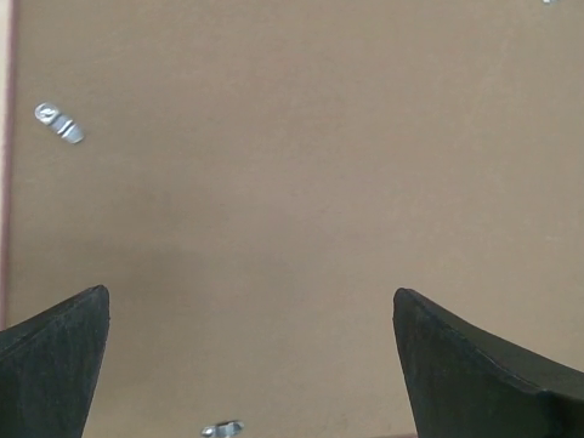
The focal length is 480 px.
Query: How far from the camera would you say the spot at pixel (205,199) is in millimetres? Leave out the unit.
Result: 247
Query: For this image, determine the depth of the spot at pixel (30,52). In millimetres, please. Leave out the unit.
Result: 214
Query: The spot at pixel (114,271) and the spot at pixel (379,326): which one is nearer to the camera?
Result: spot at pixel (114,271)
Query: Can you tell if the spot at pixel (230,426) is more than 200 millimetres away from the camera? True or false?
Result: True
Query: What's the camera's distance to the spot at pixel (63,307) in millimetres? Leave out the unit.
Result: 121
Query: Next, the distance between the spot at pixel (114,271) and the spot at pixel (205,199). In millimetres, please. Leave out the unit.
Result: 58
Query: how far away is the spot at pixel (330,35) from the camera in this shot
In millimetres, please. Leave out the unit.
Result: 267
